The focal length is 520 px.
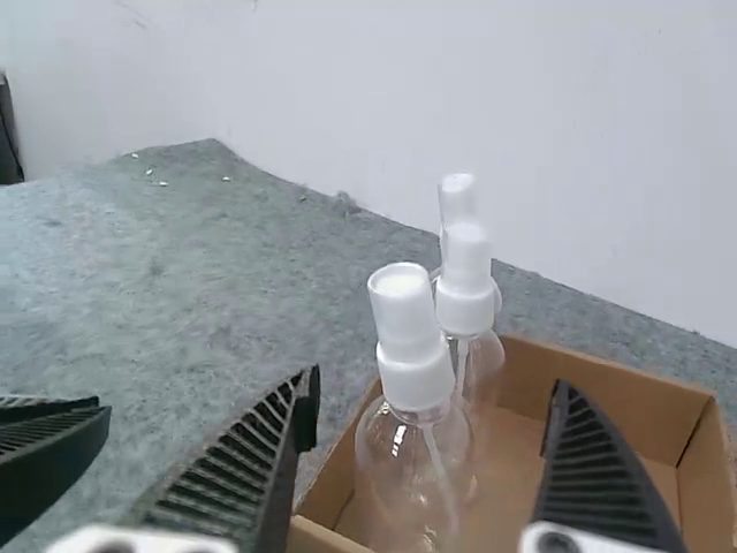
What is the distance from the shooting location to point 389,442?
0.611 feet

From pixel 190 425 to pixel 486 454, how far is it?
16.7 centimetres

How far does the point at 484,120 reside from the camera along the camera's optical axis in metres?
0.43

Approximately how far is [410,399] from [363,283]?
0.867 ft

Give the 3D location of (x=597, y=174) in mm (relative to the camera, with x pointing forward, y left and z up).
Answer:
(391, -163, 77)

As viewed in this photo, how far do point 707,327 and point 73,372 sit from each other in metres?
0.44

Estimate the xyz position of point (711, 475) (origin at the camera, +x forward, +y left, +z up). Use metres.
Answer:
(0.242, -0.155, -0.092)

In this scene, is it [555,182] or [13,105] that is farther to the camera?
[13,105]

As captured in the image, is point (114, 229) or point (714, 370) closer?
point (714, 370)

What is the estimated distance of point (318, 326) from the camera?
1.234 feet

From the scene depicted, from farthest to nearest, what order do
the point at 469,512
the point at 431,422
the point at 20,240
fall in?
the point at 20,240, the point at 469,512, the point at 431,422

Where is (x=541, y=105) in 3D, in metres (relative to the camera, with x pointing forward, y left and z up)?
(0.396, -0.123, 0.131)

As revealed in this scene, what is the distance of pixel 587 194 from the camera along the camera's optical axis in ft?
1.32

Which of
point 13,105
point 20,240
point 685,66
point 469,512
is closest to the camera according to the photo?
point 469,512

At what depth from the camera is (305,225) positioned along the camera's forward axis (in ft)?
1.68

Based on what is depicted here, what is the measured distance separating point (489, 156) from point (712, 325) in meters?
0.21

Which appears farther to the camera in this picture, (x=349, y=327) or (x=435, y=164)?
(x=435, y=164)

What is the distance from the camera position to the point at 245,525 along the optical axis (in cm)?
8.1

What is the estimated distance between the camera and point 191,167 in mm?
614

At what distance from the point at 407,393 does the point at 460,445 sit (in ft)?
0.13

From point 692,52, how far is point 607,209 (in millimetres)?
116

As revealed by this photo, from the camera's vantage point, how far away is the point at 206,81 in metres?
0.63

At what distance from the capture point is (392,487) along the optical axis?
0.19 meters
